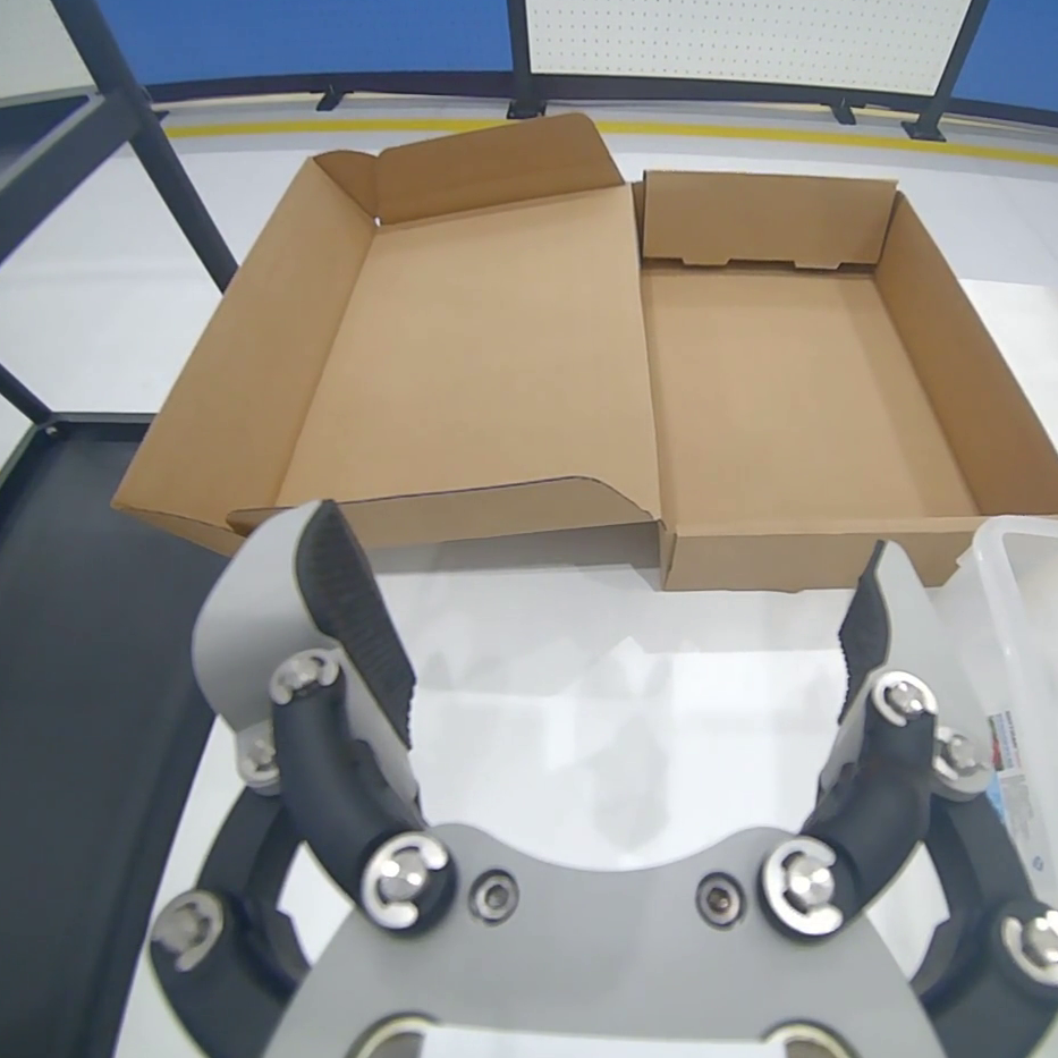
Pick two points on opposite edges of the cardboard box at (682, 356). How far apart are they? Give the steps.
Actual size ≈ 45.9 cm
Endpoints: (214, 317), (1017, 384)
Size in pixels = √((1017 - 214)² + (384 - 317)²) = 806 px
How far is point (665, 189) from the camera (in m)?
0.400
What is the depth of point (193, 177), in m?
1.377
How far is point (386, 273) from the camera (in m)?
0.391
